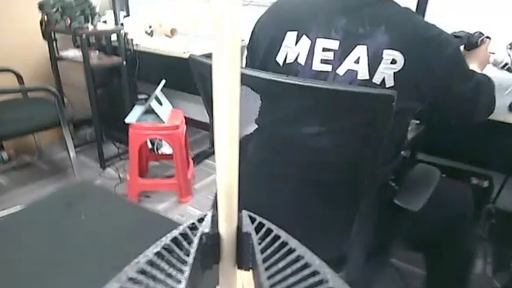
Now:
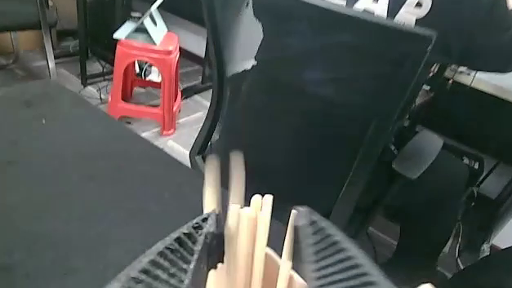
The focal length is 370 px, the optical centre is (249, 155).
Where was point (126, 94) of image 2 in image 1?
[142, 170]
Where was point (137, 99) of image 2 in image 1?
[153, 172]
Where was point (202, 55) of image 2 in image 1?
[207, 121]
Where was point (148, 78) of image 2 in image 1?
[160, 151]
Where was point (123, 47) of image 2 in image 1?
[135, 130]
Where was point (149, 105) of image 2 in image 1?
[164, 177]
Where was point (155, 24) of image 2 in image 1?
[161, 105]
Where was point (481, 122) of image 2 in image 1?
[478, 143]
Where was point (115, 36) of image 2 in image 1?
[127, 121]
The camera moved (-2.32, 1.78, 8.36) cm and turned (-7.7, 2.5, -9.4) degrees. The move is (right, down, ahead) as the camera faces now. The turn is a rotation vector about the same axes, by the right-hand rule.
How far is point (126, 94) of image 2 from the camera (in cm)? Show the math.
Same point in image 1: (142, 170)
Lens distortion: small
With the camera's turn undone = (142, 170) rotated by (7.7, -2.5, 9.4) degrees = (127, 101)
Disparity in y = 101 - 94 = 7 px, too small to triangulate
Depth by eye ≈ 164.2 cm
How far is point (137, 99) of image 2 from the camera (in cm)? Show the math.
Same point in image 1: (153, 172)
Lens distortion: small
With the camera's turn undone = (153, 172) rotated by (7.7, -2.5, 9.4) degrees = (138, 105)
Disparity in y = 105 - 99 = 6 px, too small to triangulate
Depth by eye ≈ 173.8 cm
